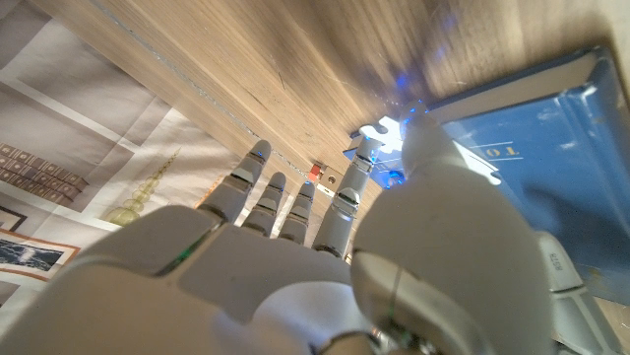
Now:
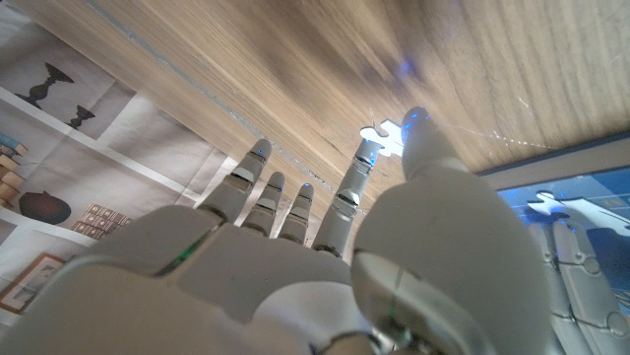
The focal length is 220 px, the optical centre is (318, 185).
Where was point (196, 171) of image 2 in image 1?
[134, 119]
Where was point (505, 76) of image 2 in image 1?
[360, 27]
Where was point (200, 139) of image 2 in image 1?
[137, 84]
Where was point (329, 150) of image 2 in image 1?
[254, 104]
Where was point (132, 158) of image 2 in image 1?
[52, 96]
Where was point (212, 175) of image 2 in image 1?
[153, 126]
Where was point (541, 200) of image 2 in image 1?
hidden
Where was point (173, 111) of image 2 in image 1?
[99, 47]
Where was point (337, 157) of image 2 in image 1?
[263, 112]
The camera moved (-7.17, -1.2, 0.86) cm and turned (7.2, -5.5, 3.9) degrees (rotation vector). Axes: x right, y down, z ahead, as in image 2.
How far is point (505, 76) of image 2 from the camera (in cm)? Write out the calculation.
Same point in image 1: (360, 27)
Lens distortion: small, but non-square pixels can throw off triangulation
Estimated depth ≈ 12.1 cm
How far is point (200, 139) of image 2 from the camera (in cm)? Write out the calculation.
Same point in image 1: (137, 84)
Lens distortion: small, but non-square pixels can throw off triangulation
Estimated depth ≈ 53.7 cm
